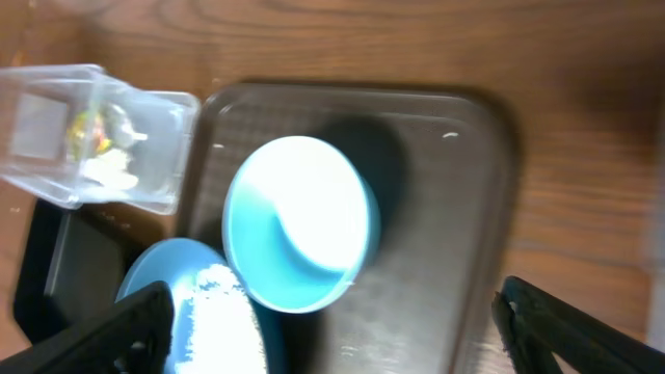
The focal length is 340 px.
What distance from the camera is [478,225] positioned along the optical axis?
21.3 centimetres

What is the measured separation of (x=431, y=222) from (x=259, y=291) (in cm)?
13.1

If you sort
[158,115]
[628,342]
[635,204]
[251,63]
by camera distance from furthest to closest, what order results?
[158,115] → [251,63] → [635,204] → [628,342]

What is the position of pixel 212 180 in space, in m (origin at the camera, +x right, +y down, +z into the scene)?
(-0.121, -0.005, 0.349)

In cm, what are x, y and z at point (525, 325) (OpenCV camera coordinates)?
(4.9, 3.5, 8.3)

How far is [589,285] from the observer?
18.4cm

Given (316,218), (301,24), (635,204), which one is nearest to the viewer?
(635,204)

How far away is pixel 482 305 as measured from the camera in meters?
0.209

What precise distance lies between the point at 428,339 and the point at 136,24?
0.541 m

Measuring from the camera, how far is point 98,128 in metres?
0.305

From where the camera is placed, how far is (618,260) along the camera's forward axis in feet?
0.585

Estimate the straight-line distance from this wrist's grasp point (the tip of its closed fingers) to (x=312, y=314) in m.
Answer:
0.187

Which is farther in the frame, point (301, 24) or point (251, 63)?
point (251, 63)

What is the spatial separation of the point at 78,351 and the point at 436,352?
20.9cm

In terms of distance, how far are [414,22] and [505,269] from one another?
188 millimetres

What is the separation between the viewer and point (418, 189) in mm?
236

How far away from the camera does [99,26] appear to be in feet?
1.769

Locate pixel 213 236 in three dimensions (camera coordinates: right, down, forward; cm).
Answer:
(-11.7, 5.1, 33.9)

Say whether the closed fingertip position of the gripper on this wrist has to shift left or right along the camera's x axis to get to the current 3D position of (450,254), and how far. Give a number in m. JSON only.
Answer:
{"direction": "right", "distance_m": 0.079}

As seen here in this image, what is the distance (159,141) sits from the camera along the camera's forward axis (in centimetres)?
39.5

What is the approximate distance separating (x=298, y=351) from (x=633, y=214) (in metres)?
0.240

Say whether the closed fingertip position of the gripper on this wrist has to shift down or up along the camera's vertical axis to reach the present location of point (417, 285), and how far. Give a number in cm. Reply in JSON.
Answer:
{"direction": "down", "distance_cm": 3.3}

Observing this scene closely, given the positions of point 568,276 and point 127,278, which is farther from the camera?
point 127,278

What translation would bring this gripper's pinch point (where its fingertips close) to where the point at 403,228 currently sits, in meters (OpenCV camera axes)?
(0.052, -0.005, 0.143)

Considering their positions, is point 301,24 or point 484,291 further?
point 301,24

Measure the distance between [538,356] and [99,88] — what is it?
364mm

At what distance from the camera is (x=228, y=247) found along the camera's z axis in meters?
0.259
